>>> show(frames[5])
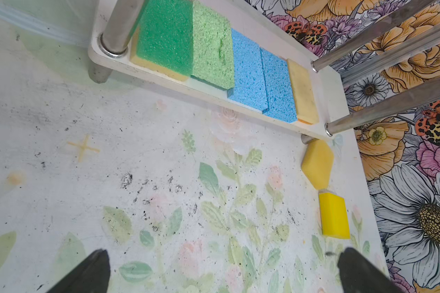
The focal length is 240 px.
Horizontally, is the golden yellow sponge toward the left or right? right
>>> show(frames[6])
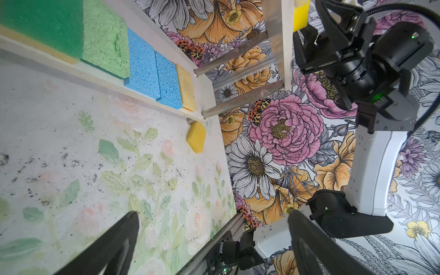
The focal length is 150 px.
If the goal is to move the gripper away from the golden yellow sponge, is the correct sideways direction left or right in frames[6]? left
